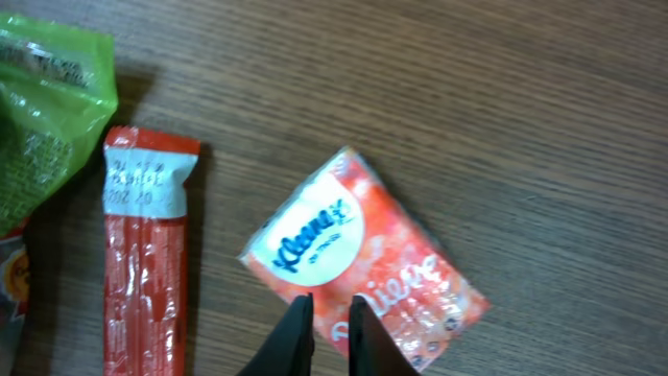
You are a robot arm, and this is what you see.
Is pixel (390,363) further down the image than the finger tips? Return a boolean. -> True.
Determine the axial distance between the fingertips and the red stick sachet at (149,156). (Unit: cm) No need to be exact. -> 4 centimetres ahead.
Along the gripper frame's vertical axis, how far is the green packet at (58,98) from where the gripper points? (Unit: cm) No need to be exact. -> The gripper should go 5 centimetres up.
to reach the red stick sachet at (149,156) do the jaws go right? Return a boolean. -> False
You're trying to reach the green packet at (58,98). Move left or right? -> Left, as far as I can tell.
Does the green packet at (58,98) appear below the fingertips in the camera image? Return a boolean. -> False.
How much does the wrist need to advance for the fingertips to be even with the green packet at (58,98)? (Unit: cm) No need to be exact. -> Approximately 5 centimetres.
